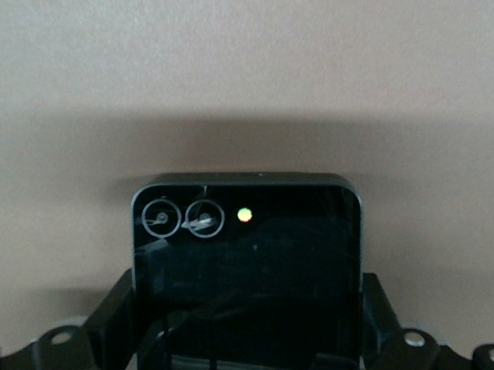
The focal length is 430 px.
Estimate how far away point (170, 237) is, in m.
0.126
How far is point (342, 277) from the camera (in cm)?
12.8
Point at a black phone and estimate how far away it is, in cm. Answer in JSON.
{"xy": [248, 256], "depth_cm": 12.6}
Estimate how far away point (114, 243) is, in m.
0.149
